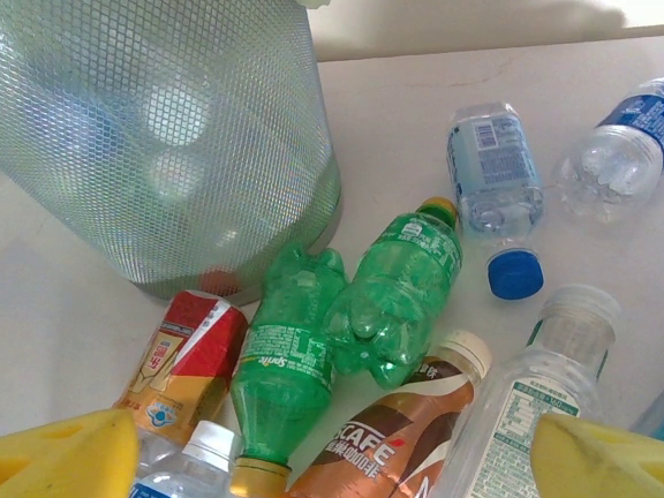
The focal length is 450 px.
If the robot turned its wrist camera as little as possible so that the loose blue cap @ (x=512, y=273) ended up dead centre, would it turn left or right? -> right
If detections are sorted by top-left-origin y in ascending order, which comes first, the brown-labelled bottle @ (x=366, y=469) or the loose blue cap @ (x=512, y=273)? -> the loose blue cap
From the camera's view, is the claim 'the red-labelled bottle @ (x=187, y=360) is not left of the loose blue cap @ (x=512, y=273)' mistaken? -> yes
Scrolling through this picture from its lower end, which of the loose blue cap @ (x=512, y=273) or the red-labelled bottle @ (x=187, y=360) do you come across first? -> the red-labelled bottle
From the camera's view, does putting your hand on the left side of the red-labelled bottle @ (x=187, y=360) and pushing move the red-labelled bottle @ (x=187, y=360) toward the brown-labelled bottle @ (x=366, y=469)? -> yes
